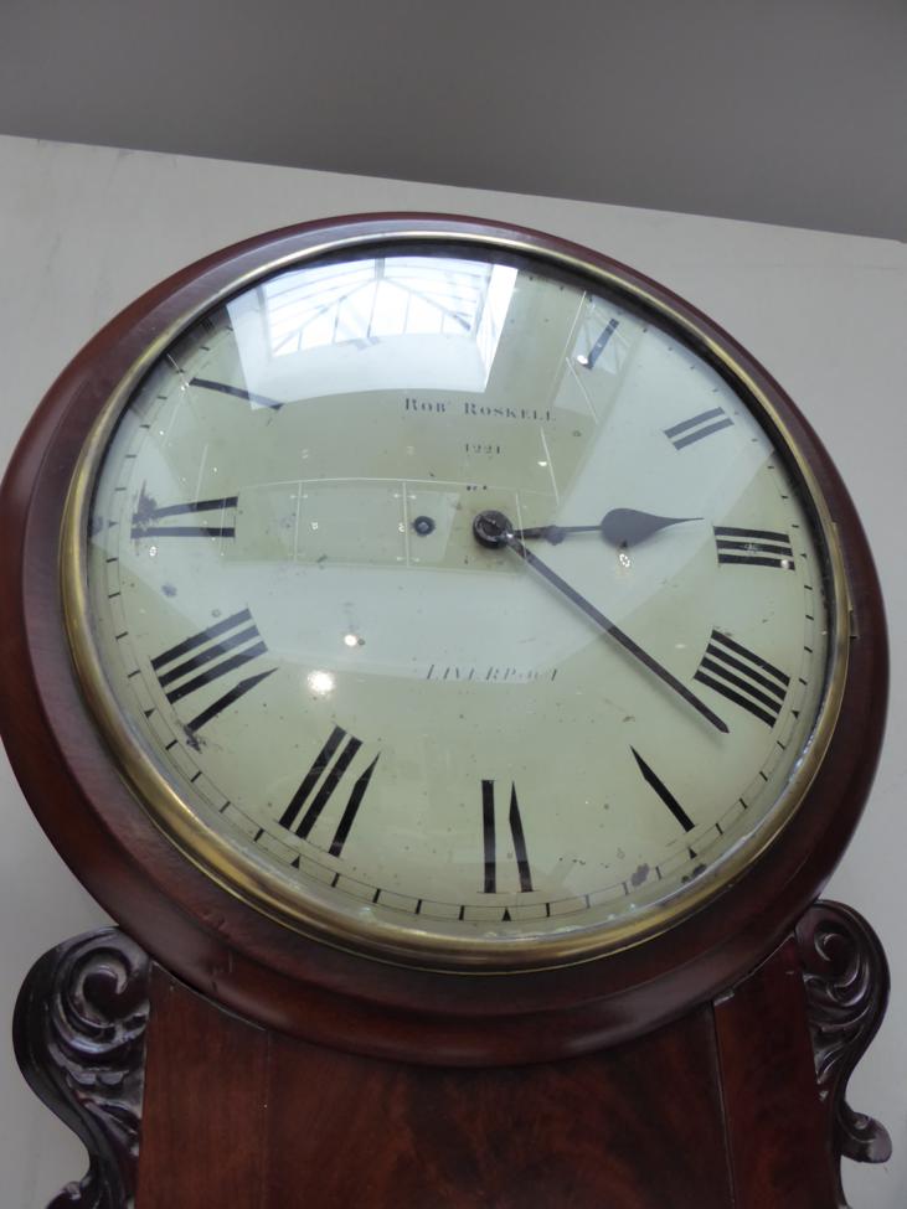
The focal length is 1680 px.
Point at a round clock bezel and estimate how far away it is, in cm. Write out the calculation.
Pixel: (346, 916)
Edges: (61, 538), (812, 780)
Apparent size = sqrt((812 - 61)**2 + (780 - 538)**2) = 789 px
Actual size ~ 29.3 cm
Distance from the camera = focal length * actual size / apparent size = 1680 * 29.3 / 789 = 62.4 cm
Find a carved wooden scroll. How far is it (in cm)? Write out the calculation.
Pixel: (844, 1018)
Edges: (834, 904), (844, 1204)
Apparent size = sqrt((844 - 834)**2 + (1204 - 904)**2) = 300 px
Actual size ~ 12.0 cm
Distance from the camera = focal length * actual size / apparent size = 1680 * 12.0 / 300 = 67.2 cm
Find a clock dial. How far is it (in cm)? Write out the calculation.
Pixel: (455, 605)
Edges: (89, 444), (815, 760)
Apparent size = sqrt((815 - 89)**2 + (760 - 444)**2) = 792 px
Actual size ~ 31.6 cm
Distance from the camera = focal length * actual size / apparent size = 1680 * 31.6 / 792 = 67.0 cm
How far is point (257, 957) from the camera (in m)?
0.604
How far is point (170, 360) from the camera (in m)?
0.692
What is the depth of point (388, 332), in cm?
73.4
